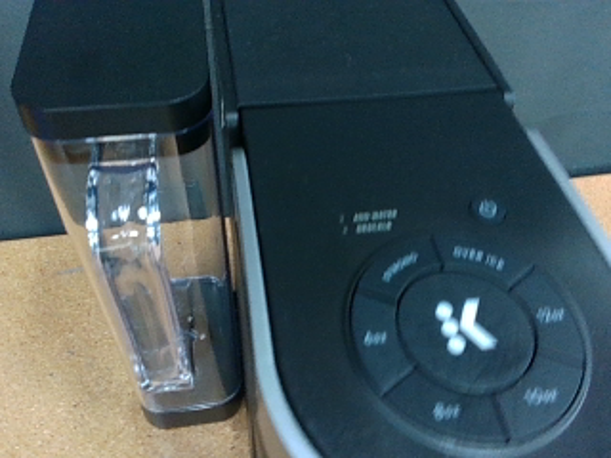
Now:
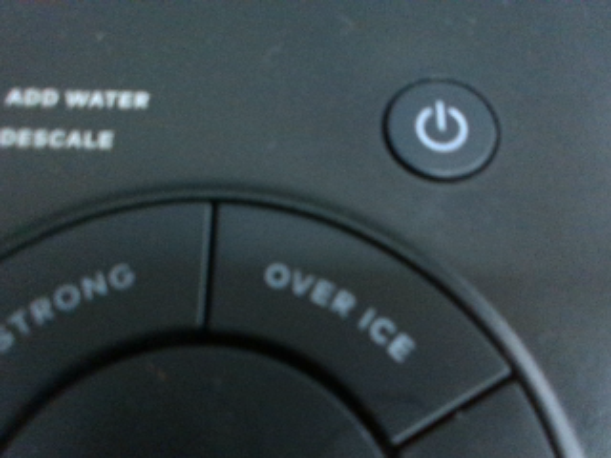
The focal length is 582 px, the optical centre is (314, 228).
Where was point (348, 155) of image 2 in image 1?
[462, 219]
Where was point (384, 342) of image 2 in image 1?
[494, 264]
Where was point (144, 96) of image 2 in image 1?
[395, 209]
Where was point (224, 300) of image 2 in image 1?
[444, 259]
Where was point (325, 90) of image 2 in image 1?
[448, 203]
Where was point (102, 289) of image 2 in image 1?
[410, 261]
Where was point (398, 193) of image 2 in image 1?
[481, 228]
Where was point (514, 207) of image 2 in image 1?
[517, 227]
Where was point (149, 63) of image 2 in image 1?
[392, 202]
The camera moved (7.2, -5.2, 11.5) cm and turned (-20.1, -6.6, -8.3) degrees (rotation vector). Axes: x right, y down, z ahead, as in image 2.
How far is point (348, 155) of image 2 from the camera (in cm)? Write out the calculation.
Same point in image 1: (462, 219)
Lens distortion: small
With the camera's turn undone = (462, 219) rotated by (20.1, 6.6, 8.3) degrees = (564, 31)
Disparity in x = 564 - 348 = 216 px
Pixels from centre = 564 - 314 = 250 px
Depth = (focal length * move right - pixels from centre * move ahead) / disparity = (582 * 7.2 - 250 * 11.5) / 216 = (4190.4 - 2875) / 216 = 1315.4 / 216 = 6.1 cm
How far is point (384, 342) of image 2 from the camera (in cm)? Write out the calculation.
Same point in image 1: (494, 264)
Lens distortion: small
With the camera's turn undone = (494, 264) rotated by (20.1, 6.6, 8.3) degrees = (586, 86)
Disparity in y = 86 - 342 = -256 px
Pixels from centre = 86 - 228 = -142 px
Depth = (focal length * move down - pixels from centre * move ahead) / disparity = (582 * (-5.2) - (-142) * 11.5) / (-256) = (-3026.4 - (-1633)) / (-256) = -1393.4 / (-256) = 5.4 cm
